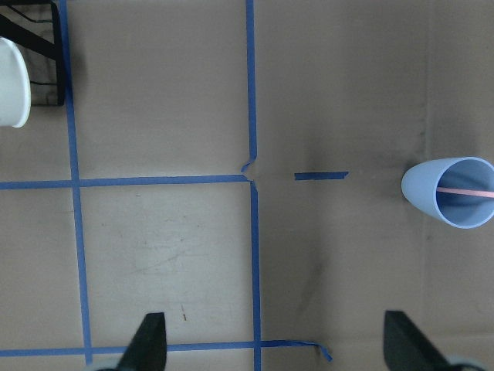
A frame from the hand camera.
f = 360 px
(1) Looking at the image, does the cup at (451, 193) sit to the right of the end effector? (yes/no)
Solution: Yes
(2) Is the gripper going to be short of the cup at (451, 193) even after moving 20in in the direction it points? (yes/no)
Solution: No
